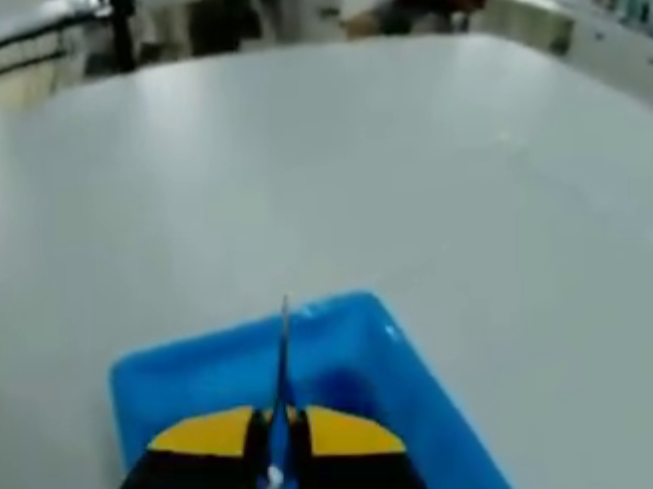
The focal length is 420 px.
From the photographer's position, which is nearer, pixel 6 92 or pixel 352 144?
pixel 352 144

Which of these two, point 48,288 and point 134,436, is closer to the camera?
point 134,436

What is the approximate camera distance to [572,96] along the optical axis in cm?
64.5

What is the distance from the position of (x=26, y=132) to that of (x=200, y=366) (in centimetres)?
46.3

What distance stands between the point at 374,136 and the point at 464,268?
0.207 meters

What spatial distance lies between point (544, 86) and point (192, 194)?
2.157ft

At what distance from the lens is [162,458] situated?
7.4cm

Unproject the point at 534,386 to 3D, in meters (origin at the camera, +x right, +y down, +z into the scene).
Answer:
(0.125, 0.086, 0.221)

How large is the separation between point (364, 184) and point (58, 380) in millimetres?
287

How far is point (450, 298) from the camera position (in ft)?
0.899

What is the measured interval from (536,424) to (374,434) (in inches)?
6.41

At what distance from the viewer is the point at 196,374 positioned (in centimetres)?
17.9

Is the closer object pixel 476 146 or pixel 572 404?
pixel 572 404

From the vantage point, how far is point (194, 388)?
7.21 inches

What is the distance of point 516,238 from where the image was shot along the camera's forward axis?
1.069ft

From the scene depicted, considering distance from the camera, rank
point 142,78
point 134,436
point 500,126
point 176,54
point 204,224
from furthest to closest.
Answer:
point 176,54 → point 142,78 → point 500,126 → point 204,224 → point 134,436

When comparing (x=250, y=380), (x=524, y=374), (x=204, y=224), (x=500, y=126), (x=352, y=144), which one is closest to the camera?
(x=250, y=380)

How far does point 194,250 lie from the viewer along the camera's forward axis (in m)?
0.294

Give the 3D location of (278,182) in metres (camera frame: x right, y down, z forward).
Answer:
(-0.042, -0.054, 0.368)

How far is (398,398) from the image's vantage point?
18.4 cm

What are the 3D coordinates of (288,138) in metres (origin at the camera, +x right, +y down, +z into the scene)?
(-0.039, -0.111, 0.435)

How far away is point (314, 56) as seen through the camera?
684mm

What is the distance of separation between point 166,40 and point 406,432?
110.59 inches
